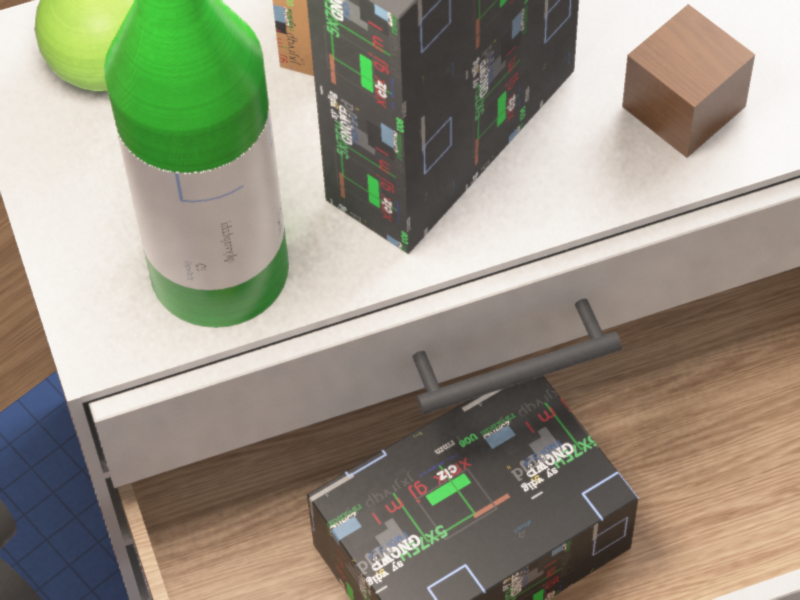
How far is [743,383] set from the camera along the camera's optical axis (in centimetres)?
142.7

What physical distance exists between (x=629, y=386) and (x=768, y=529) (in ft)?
0.41

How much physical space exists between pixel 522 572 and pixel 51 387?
0.58m

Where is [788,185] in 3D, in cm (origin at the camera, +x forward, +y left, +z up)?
(129.6, -21.6, 6.4)

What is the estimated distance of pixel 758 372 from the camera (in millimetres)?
1431

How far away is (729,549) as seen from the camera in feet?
4.50

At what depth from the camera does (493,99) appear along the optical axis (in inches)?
49.02

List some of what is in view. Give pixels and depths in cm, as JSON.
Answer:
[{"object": "box", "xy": [477, 506], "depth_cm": 131.2}]

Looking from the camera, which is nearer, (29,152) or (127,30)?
(127,30)

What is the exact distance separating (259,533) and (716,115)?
366 millimetres

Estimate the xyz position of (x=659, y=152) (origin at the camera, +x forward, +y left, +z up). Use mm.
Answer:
(1298, -145, 82)

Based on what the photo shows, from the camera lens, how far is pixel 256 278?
1.22 metres

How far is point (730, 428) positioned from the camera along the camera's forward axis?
141.2 cm

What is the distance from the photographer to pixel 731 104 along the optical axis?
4.242ft

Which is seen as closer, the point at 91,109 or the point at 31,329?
the point at 91,109

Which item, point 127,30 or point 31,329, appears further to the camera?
point 31,329

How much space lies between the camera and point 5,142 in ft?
4.30

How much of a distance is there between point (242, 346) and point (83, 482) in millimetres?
512
